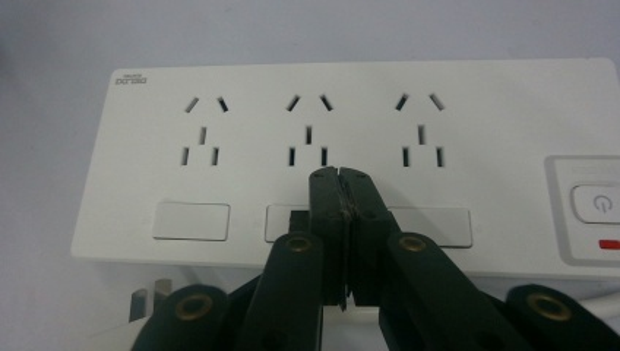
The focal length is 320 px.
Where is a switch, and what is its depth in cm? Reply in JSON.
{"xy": [595, 201], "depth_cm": 10.9}
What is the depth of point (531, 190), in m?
0.113
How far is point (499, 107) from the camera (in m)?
0.124
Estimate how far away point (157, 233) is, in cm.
12.1
